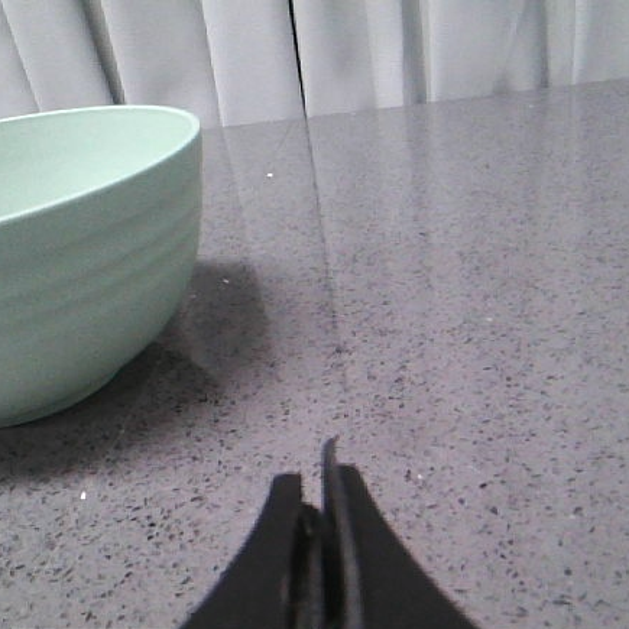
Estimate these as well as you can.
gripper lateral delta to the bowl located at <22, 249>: 3.4 in to the left
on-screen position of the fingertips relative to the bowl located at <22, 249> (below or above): below
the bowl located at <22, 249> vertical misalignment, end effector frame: 0.8 in up
